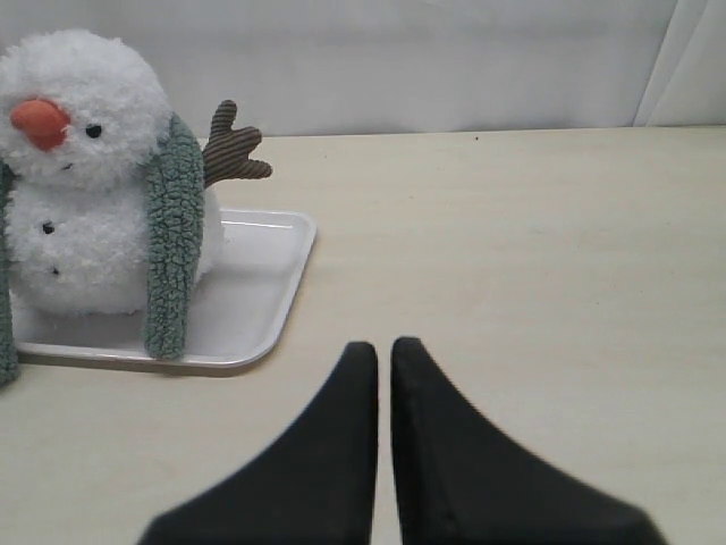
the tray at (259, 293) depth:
17.0 inches
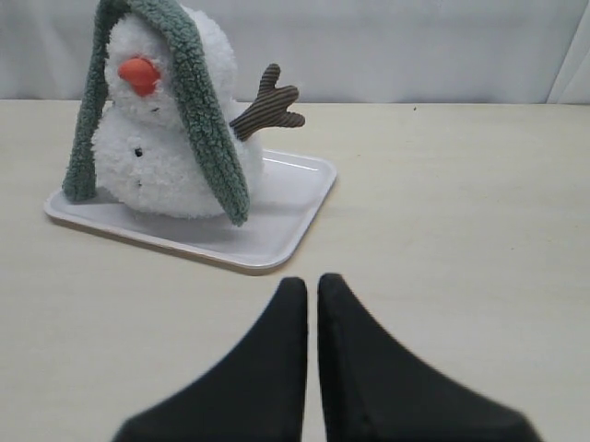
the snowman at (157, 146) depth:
14.8 inches
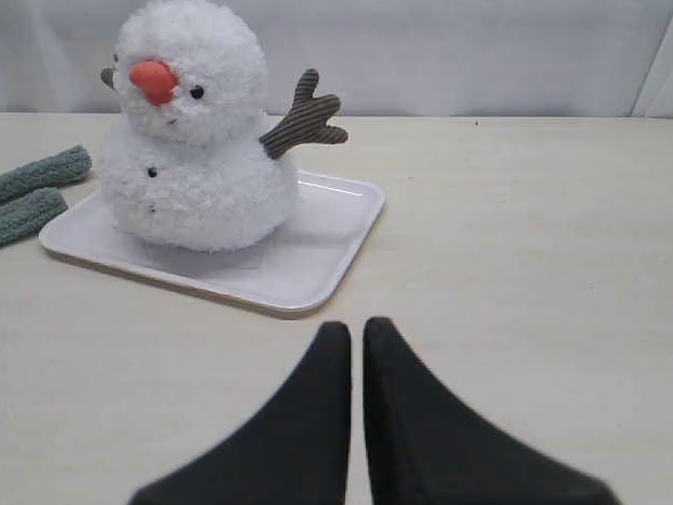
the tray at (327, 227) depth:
18.8 inches
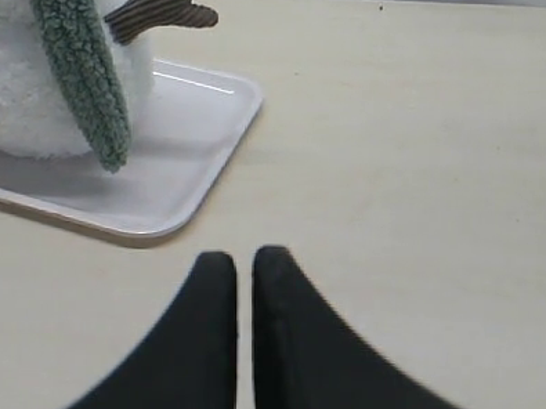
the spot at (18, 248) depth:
14.7 inches
